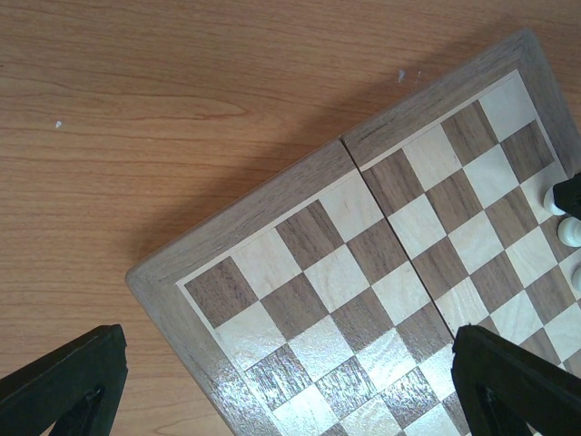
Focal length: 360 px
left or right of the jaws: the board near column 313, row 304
Right!
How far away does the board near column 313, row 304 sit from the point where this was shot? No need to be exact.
It's about 0.21 m away.
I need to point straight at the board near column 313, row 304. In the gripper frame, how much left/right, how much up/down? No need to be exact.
You'd move 0.01 m right and 0.06 m down.
